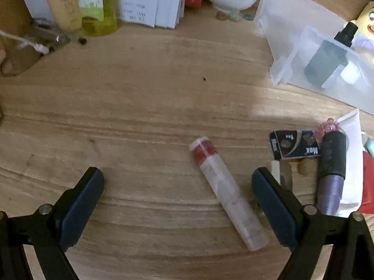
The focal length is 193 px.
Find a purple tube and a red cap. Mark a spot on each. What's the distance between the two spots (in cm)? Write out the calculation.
Purple tube: at (330, 173), depth ≈ 10.8 cm
Red cap: at (205, 151), depth ≈ 12.1 cm
Offset in the image plane ≈ 10.3 cm
Depth offset = 12.1 - 10.8 = 1.3 cm
Distance = √(offset in the image plane² + depth offset²) = √(10.3² + 1.3²) = 10.4 cm
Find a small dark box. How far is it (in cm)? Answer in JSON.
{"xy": [295, 149], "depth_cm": 13.4}
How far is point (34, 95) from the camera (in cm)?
14.9
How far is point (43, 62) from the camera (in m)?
0.17
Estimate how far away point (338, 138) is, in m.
0.12
